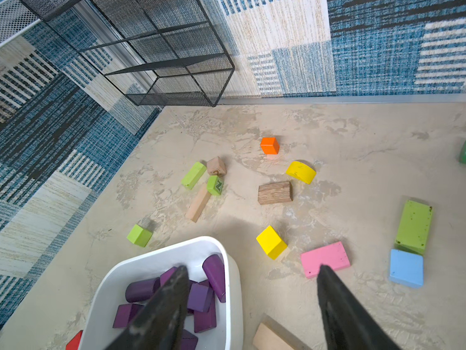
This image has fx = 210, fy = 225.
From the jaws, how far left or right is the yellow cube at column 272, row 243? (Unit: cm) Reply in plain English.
The side-to-side move that centers the gripper on the yellow cube at column 272, row 243 is 2.6 cm right.
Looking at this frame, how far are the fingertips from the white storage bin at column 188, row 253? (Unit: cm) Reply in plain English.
The gap between the jaw tips and the white storage bin at column 188, row 253 is about 29.4 cm.
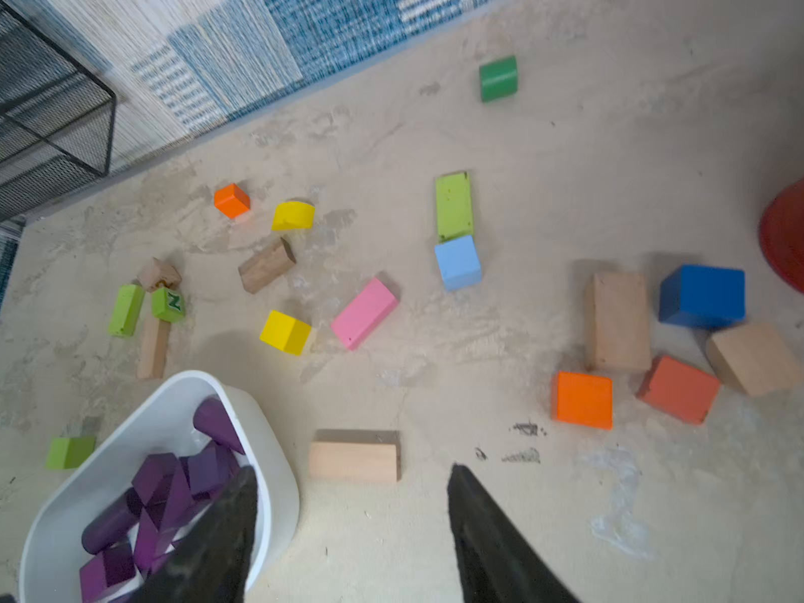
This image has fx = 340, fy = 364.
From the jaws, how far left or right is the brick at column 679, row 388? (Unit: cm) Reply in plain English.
The side-to-side move that centers the gripper on the brick at column 679, row 388 is 20.3 cm right.
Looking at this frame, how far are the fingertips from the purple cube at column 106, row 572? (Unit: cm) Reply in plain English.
The gap between the jaw tips and the purple cube at column 106, row 572 is about 36.2 cm.
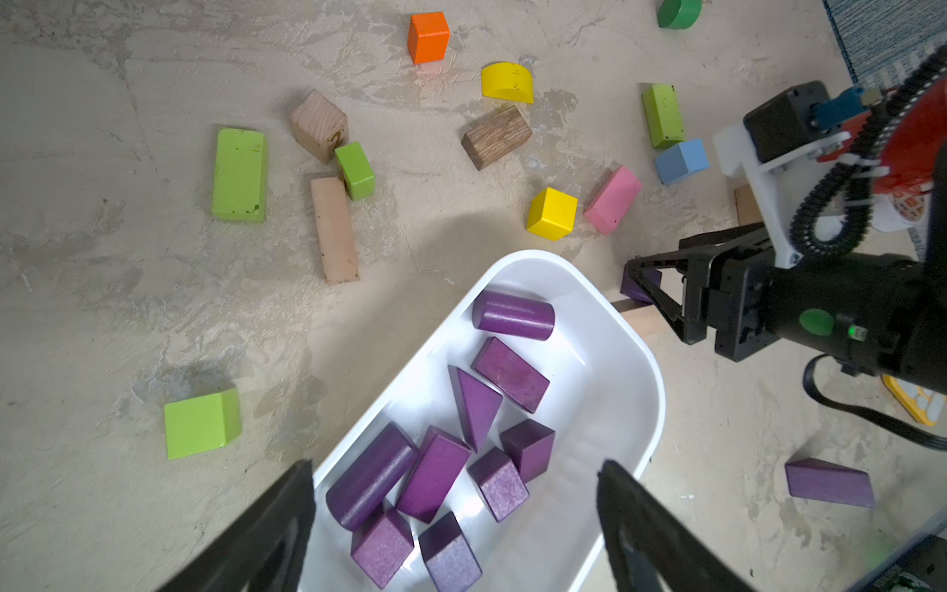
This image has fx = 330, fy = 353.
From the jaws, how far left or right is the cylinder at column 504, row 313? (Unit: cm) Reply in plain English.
The side-to-side move that centers the gripper on the cylinder at column 504, row 313 is 3.5 cm right.
